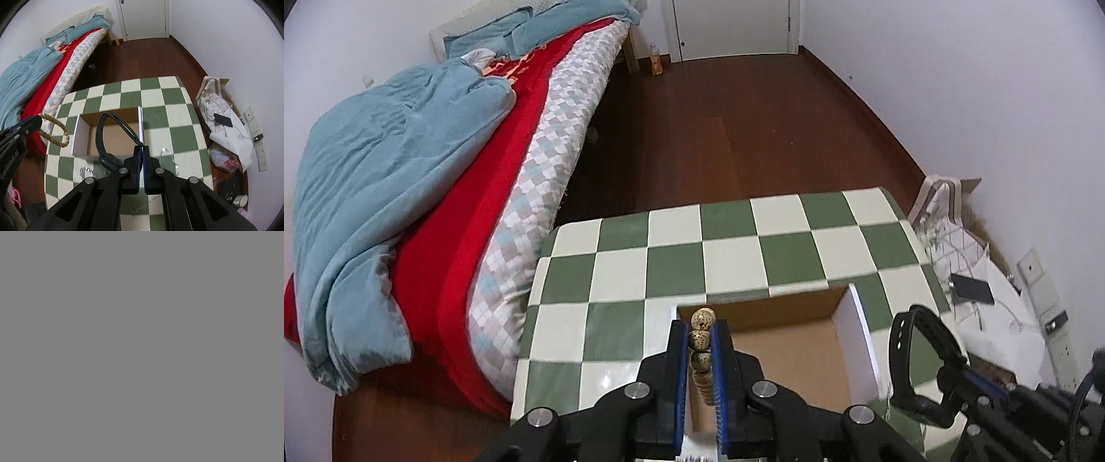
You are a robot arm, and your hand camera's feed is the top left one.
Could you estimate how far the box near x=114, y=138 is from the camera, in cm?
It's roughly 30.7cm from the lens.

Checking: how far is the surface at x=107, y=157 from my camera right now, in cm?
Depth: 10.5cm.

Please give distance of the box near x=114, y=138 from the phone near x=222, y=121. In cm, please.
The distance is about 62.9cm.

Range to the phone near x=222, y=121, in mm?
The camera is 538mm from the phone near x=222, y=121.

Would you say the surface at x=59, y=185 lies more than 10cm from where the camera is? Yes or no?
Yes.

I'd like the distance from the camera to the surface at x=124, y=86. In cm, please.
The depth is 41.1cm.

